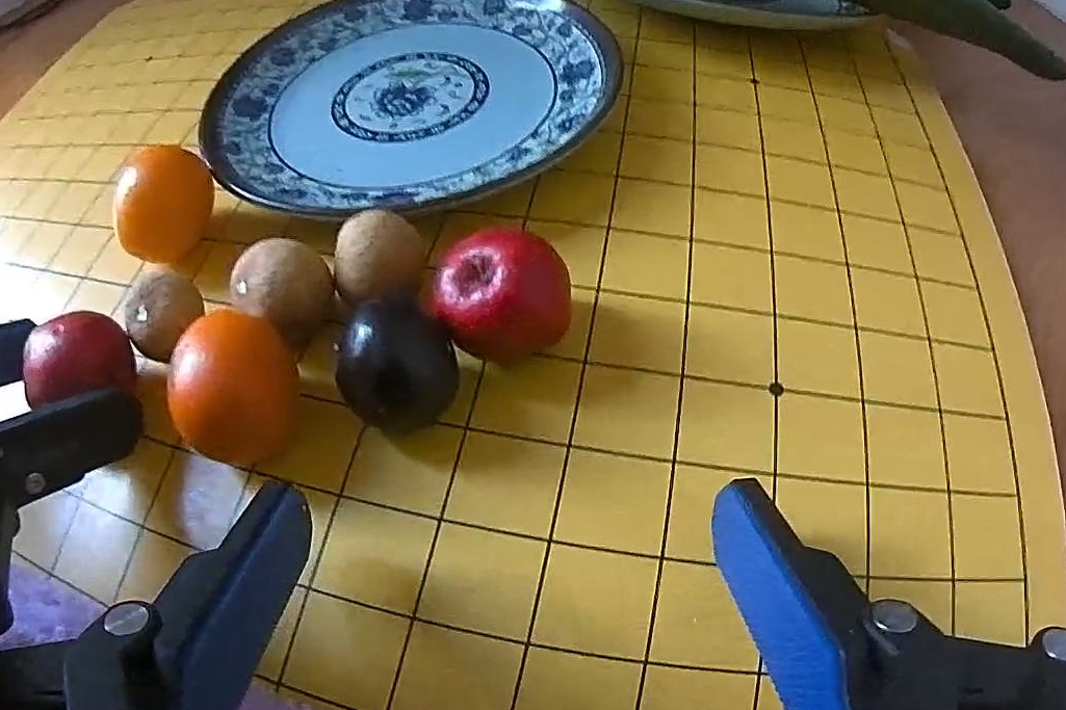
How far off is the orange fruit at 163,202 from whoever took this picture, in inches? 6.4
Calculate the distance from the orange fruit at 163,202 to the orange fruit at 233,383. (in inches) 2.9
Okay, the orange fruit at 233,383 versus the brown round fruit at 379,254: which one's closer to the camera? orange fruit
